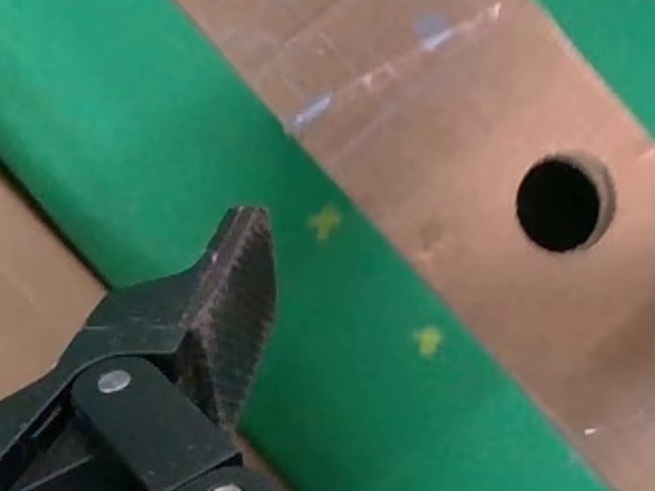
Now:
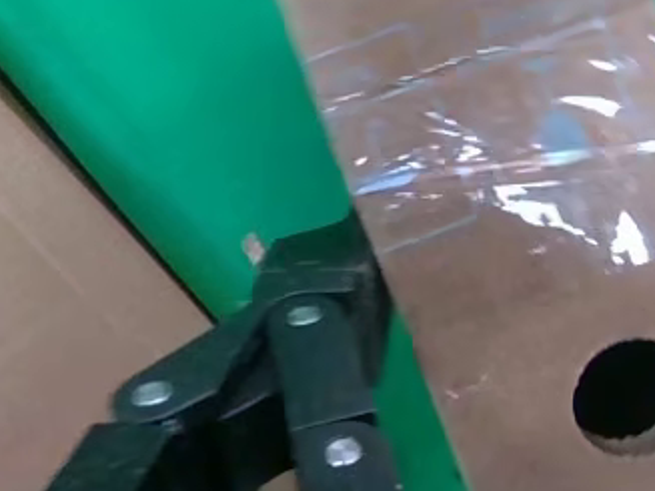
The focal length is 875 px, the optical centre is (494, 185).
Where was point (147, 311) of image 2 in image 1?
hidden
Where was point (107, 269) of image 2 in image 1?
[70, 305]
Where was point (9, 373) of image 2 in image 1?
out of view
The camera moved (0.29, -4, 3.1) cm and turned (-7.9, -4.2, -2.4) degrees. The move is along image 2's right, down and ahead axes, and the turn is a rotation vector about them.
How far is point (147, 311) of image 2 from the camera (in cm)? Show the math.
Same point in image 1: hidden, so can't triangulate
Depth ~ 33.9 cm
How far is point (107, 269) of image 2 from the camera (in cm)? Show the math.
Same point in image 1: (70, 305)
Lens distortion: small
Corrected for the turn = (70, 305) rotated by (7.9, 4.2, 2.4) degrees = (148, 166)
Disparity in y = 166 - 269 = -103 px
Pixels from centre = 166 - 185 = -19 px
Depth = (focal length * move down - pixels from centre * move ahead) / disparity = (875 * (-4) - (-19) * 3.1) / (-103) = (-3500 - (-58.9)) / (-103) = -3441.1 / (-103) = 33.4 cm
